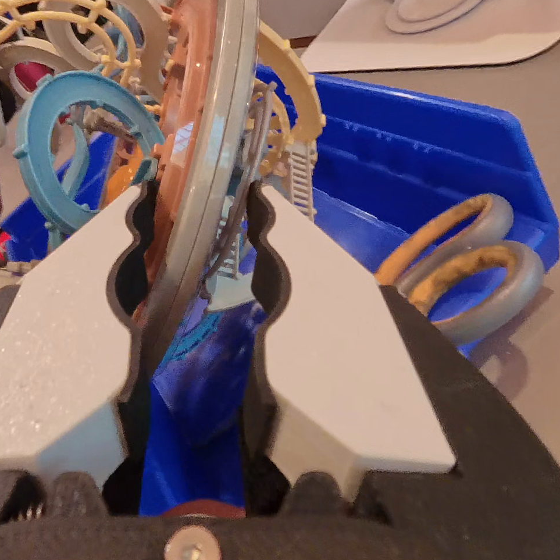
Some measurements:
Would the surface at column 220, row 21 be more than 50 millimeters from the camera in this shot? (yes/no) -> Yes
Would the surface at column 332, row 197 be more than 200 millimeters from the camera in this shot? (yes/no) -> Yes
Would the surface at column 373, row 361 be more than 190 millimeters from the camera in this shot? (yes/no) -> No
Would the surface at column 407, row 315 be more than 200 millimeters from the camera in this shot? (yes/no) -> No
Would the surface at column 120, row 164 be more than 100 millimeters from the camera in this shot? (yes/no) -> Yes
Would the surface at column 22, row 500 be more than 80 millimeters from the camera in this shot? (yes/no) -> No
